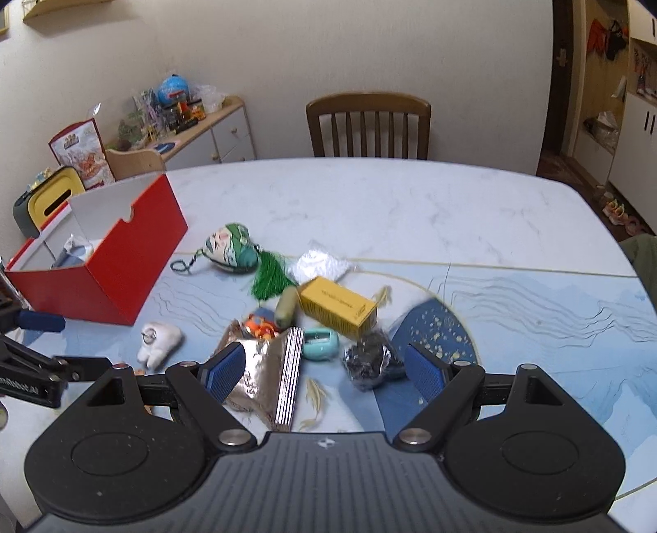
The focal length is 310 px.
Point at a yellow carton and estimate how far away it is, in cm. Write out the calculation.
Location: (345, 311)
Edge pixels: (299, 289), (373, 325)
Apparent size = √((373 - 299)² + (325 - 289)²) = 82 px
True size ≈ 8.0 cm
Distance from the camera = focal length × true size / apparent size = 310 × 8.0 / 82 = 30.2 cm
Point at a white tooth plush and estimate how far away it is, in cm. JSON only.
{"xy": [160, 337], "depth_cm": 28.3}
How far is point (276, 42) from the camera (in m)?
0.915
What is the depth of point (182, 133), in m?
0.882
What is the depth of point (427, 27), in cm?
79.0
